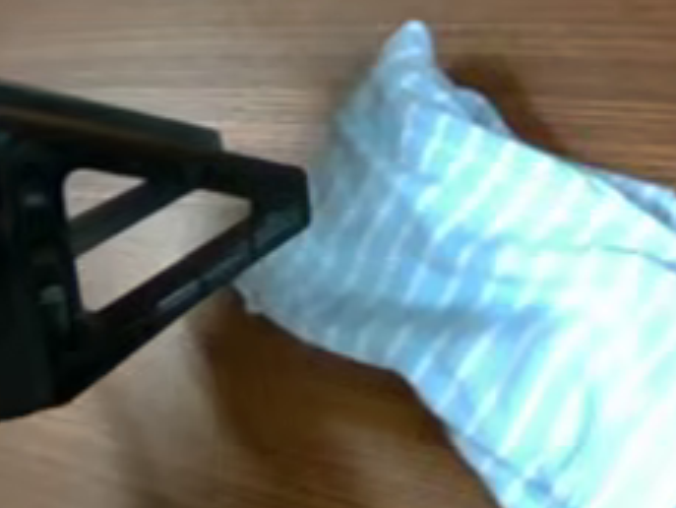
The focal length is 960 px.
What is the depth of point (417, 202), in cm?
27.2
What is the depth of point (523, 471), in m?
0.254
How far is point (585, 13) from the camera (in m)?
0.299
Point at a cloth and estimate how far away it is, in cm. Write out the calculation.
Pixel: (497, 270)
Edges: (446, 420), (656, 187)
Size in pixels = √((656 − 446)² + (420 − 187)²) = 314 px
Actual size ≈ 8.6 cm
Depth = focal length × actual size ÷ size in pixels = 960 × 8.6 ÷ 314 = 26.3 cm
